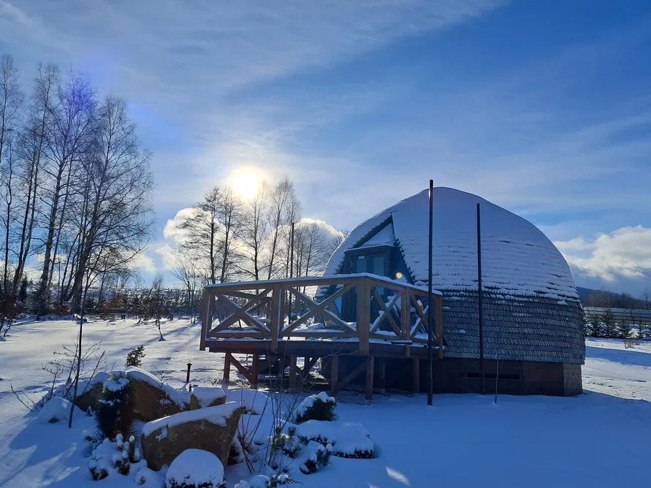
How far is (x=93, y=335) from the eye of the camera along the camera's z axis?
17.2 metres

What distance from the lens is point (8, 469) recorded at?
15.1ft

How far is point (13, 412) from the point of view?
6.27 m

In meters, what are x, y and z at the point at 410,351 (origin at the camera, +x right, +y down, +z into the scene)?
(1.67, 2.11, 9.81)

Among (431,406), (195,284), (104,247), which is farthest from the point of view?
(195,284)

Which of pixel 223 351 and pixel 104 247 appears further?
pixel 104 247

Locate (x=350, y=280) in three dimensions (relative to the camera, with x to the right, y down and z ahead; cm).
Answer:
(46, 66, 913)

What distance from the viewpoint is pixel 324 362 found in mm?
12797

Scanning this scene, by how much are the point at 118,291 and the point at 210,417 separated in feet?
137

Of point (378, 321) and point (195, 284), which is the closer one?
point (378, 321)

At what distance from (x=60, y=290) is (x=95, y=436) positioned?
2668 centimetres

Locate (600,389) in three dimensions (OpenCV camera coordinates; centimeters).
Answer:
(814, 431, 1470)

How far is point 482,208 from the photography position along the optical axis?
46.7ft

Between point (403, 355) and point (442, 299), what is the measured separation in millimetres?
2310

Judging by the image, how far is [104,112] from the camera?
2277cm

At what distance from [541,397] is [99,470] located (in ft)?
33.3

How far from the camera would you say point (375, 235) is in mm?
13981

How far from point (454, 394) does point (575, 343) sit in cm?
378

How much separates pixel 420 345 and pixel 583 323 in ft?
18.5

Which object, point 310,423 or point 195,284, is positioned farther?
point 195,284

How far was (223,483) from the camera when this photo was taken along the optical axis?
15.1 feet

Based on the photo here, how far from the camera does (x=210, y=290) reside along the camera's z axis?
11.1 m

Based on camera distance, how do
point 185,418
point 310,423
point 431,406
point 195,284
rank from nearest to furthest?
point 185,418 → point 310,423 → point 431,406 → point 195,284
